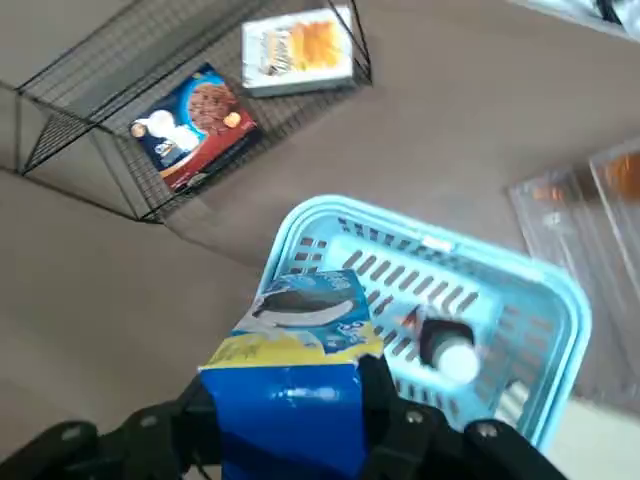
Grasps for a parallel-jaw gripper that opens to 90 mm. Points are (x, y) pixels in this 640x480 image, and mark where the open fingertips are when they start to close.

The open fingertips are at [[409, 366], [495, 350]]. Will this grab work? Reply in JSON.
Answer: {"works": true}

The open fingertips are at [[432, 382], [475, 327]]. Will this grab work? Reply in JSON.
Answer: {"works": true}

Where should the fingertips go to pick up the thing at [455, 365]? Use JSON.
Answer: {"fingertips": [[425, 371], [477, 337]]}

